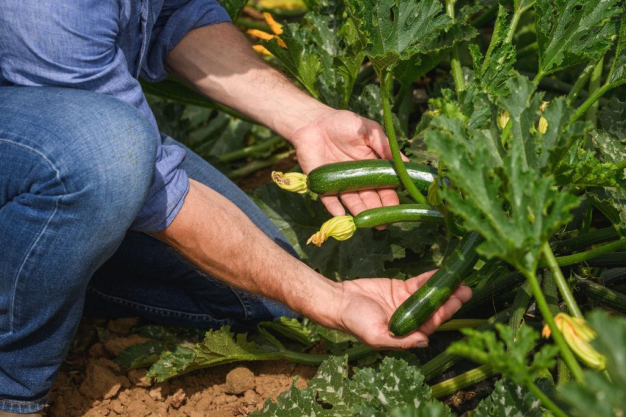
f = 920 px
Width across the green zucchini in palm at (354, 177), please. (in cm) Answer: 4.2 centimeters
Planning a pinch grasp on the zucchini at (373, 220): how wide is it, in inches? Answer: 1.0 inches
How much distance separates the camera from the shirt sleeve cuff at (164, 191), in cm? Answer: 121.5 centimeters
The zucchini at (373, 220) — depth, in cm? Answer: 130.2 centimeters
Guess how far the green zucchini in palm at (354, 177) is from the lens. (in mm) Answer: 1330 millimeters
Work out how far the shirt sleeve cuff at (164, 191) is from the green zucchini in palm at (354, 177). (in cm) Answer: 28.2 centimeters
